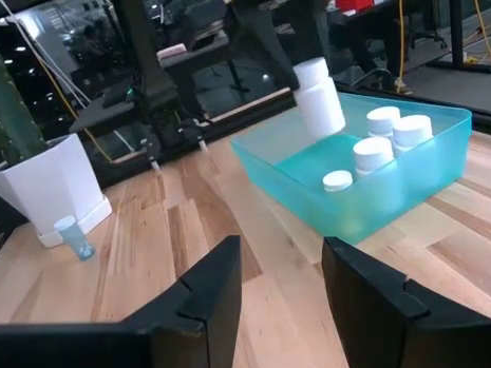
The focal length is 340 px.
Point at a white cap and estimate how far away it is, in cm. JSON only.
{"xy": [338, 179], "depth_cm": 31.9}
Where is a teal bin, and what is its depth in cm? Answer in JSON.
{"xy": [288, 159], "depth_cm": 54.6}
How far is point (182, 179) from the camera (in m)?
0.624
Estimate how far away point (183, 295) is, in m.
0.068
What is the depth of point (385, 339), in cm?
6.6
